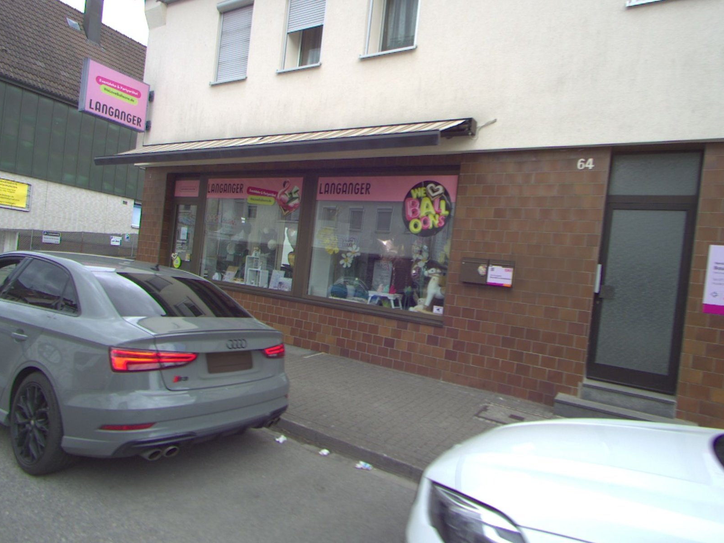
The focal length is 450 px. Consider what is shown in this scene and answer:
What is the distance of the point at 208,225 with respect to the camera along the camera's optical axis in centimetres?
958

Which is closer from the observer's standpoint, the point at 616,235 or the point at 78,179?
the point at 616,235

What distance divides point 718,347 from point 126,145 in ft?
77.2

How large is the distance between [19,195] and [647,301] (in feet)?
71.4

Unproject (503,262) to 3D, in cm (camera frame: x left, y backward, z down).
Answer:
(-184, -572, -11)

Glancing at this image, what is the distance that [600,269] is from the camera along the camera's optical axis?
5.25m

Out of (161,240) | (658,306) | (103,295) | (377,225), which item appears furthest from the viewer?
(377,225)

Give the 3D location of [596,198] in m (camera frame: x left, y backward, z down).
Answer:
(-2.82, -5.28, -0.84)

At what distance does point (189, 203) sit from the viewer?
32.4ft

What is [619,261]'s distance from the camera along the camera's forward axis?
528 cm

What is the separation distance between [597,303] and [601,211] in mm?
1090

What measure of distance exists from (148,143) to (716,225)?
10423 millimetres

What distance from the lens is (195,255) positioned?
951cm

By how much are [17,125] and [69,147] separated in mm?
1870

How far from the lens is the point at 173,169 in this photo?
9.88 meters

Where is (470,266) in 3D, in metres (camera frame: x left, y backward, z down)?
(-1.46, -5.93, -0.07)

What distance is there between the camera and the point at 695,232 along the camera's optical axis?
15.9ft

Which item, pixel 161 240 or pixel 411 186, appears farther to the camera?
pixel 161 240

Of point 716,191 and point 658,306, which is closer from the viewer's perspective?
point 716,191

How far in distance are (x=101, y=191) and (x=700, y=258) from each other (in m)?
22.6

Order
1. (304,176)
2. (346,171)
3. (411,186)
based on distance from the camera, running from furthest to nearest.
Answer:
(304,176)
(346,171)
(411,186)

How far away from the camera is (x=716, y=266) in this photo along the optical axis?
15.1 ft

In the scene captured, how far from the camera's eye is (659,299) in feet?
16.5
